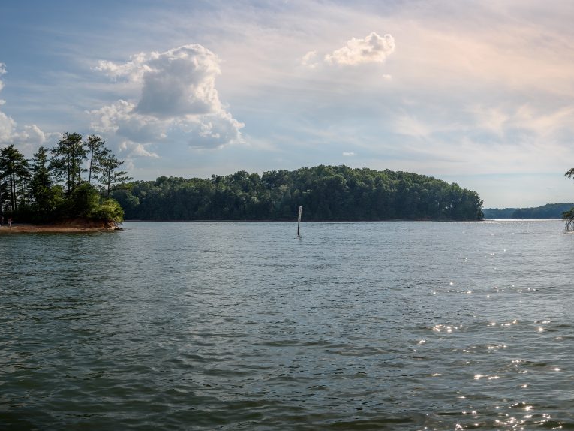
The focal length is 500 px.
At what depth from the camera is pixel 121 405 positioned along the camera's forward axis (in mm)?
9307

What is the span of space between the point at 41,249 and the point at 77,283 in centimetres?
2858

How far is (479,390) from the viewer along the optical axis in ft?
31.0

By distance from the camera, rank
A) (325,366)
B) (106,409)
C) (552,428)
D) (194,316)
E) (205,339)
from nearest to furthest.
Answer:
(552,428), (106,409), (325,366), (205,339), (194,316)

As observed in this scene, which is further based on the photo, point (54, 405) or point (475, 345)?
point (475, 345)

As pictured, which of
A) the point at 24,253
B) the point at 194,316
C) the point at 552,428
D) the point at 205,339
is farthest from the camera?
the point at 24,253

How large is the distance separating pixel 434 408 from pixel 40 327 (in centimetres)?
1255

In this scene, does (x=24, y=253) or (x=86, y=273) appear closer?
(x=86, y=273)

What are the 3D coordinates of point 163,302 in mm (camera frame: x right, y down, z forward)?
(-4878, 3462, 20219)

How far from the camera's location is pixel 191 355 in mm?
12506

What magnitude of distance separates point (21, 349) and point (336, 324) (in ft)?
28.7

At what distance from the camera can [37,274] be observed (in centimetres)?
3075

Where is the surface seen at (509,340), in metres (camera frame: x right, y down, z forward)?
(6.04, 3.39, 13.26)

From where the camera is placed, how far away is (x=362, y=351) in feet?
41.2

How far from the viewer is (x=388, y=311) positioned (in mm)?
17792

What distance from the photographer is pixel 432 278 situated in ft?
87.8

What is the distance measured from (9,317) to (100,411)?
10448mm

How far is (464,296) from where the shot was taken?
69.0 feet

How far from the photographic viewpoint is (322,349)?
12.8m

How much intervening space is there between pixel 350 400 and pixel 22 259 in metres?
38.3

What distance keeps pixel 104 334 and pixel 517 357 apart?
1123 cm

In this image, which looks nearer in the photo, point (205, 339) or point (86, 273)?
point (205, 339)

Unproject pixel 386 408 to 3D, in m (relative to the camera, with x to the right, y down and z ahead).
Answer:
(1.76, 3.39, 8.74)
